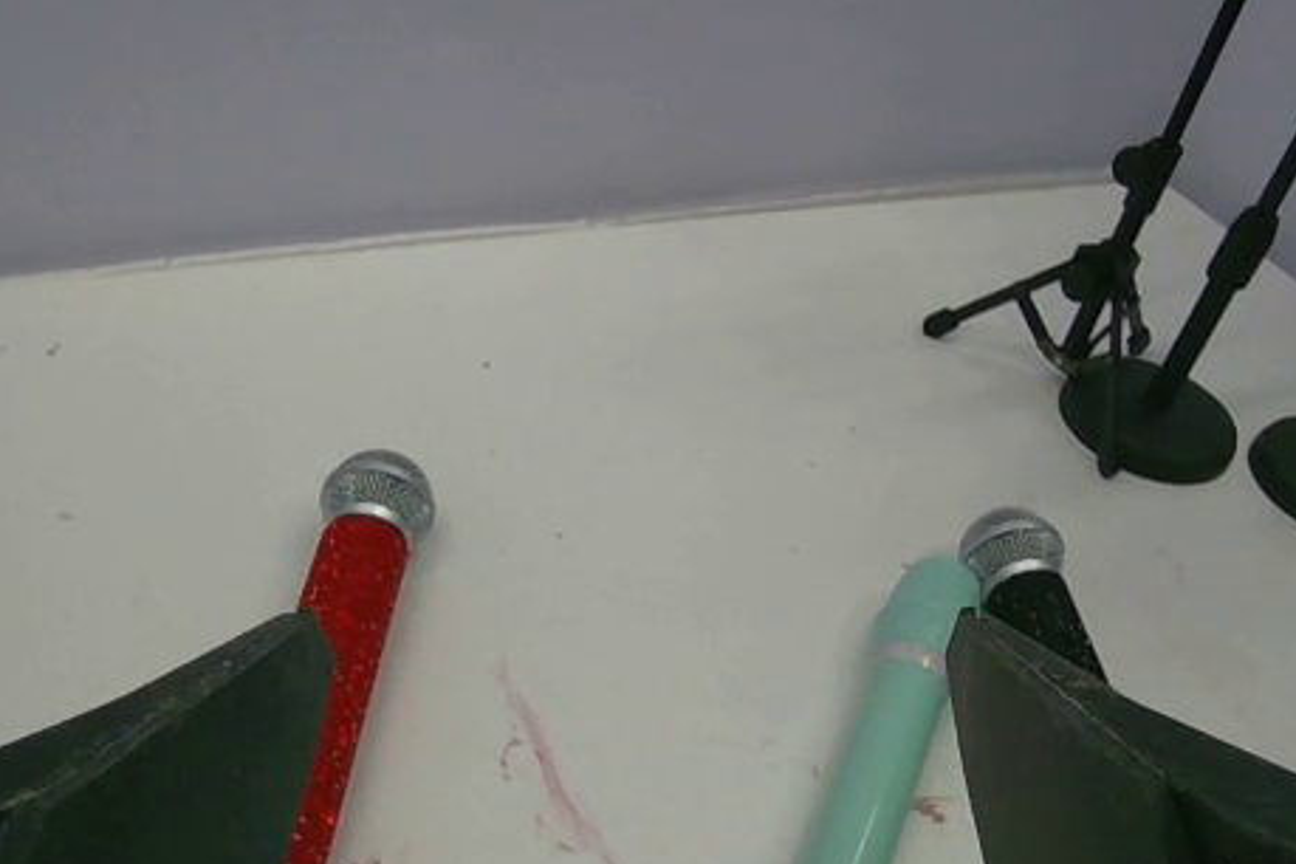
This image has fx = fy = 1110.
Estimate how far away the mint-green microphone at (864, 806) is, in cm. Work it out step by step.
Actual size ≈ 3.0 cm
Edges: (829, 795), (904, 820)
Size in pixels = √((904 − 829)² + (820 − 795)²) = 79 px
Distance = focal length × actual size / size in pixels = 1110 × 3.0 / 79 = 42.2 cm
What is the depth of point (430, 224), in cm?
73.8
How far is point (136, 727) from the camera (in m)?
0.103
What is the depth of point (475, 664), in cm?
48.8
